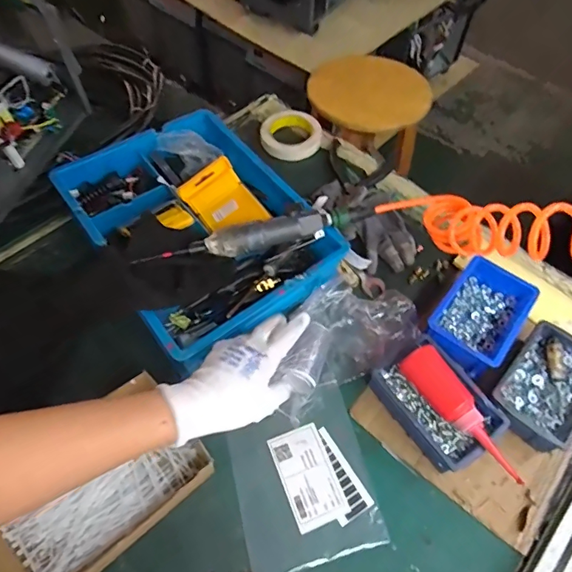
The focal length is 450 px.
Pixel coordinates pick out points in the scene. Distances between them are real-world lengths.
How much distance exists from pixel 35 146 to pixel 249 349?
58.7 cm

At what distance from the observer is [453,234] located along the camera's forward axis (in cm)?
58.2

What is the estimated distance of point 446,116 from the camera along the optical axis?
2.31 meters

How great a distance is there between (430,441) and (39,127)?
2.504 ft

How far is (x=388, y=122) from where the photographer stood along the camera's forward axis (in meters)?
1.02

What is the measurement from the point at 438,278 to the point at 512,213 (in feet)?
0.60

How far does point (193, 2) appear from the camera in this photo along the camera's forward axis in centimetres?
162.9

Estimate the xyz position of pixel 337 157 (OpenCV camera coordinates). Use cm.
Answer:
(9.3, -23.3, 80.9)

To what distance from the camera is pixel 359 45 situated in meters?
1.45

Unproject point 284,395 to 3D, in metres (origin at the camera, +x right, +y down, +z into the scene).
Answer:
(-0.002, 0.118, 0.482)

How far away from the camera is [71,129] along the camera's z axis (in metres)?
0.78

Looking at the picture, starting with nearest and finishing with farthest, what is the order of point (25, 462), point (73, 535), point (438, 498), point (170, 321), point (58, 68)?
point (25, 462)
point (73, 535)
point (438, 498)
point (170, 321)
point (58, 68)

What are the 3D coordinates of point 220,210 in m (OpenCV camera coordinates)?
(-0.097, -0.112, 0.660)

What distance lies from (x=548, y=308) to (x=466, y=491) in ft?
0.98

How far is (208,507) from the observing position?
0.50 m

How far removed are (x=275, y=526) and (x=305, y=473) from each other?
0.07 metres

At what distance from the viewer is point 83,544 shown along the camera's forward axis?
17.96 inches

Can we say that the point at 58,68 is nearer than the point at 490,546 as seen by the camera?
No

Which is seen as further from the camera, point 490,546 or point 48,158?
point 48,158

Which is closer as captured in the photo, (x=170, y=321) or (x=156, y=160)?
(x=170, y=321)

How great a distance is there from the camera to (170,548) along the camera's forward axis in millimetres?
481

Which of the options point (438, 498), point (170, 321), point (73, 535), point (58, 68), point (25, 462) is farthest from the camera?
point (58, 68)

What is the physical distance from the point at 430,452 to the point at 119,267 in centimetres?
43.5
